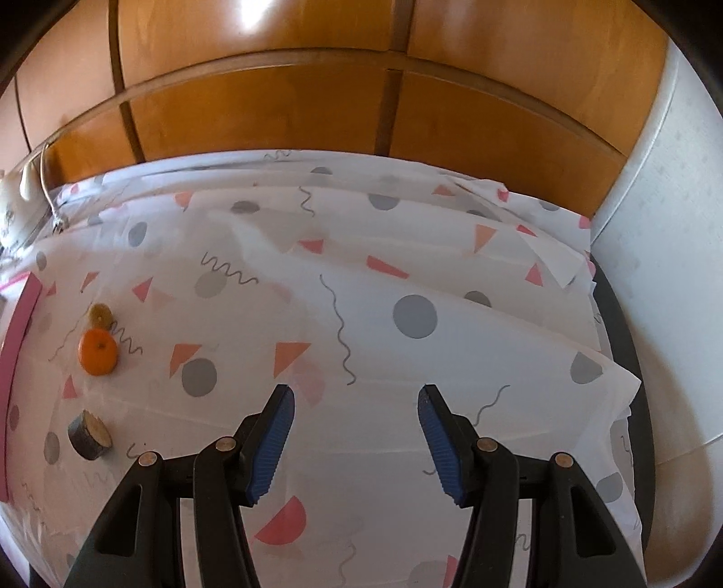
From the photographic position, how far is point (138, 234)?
9.19 inches

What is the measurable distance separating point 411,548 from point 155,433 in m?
0.187

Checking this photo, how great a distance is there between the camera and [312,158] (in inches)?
12.02

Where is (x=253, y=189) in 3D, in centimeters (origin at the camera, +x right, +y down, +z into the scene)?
(-10.1, -12.4, 24.2)

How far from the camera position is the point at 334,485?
14.6 cm

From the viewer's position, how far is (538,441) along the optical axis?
160 mm

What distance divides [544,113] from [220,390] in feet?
1.489

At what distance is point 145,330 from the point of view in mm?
187

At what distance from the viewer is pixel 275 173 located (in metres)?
0.293

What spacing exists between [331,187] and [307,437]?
0.838ft

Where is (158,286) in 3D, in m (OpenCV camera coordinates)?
(-0.184, -0.027, 0.211)

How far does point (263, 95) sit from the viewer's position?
24.2 cm

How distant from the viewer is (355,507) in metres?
0.139

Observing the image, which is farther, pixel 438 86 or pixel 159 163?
pixel 159 163

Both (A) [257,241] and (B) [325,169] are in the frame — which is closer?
(A) [257,241]

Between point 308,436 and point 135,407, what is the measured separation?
5.36 inches

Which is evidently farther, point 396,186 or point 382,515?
point 396,186

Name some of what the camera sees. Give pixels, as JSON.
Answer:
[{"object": "white wall", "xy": [669, 272]}, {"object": "yellowish fruit", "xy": [100, 315]}]
